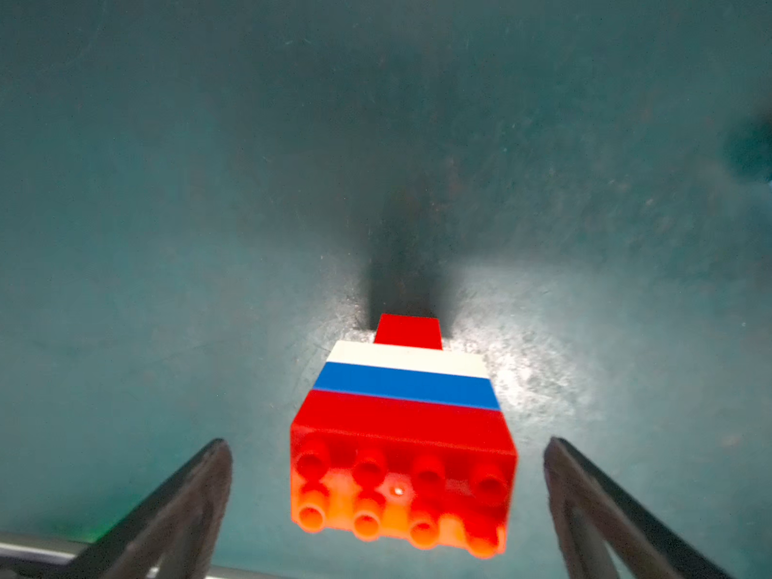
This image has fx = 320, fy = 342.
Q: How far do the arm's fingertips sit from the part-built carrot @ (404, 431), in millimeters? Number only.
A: 13
